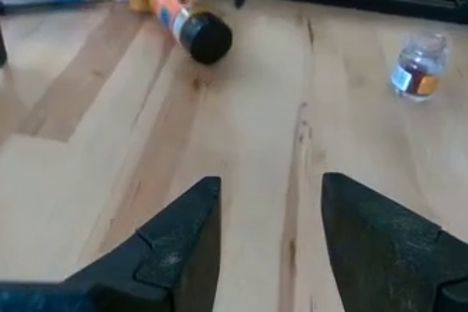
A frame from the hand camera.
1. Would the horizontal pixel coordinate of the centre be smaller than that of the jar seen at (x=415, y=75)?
yes
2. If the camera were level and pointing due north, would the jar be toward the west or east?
east
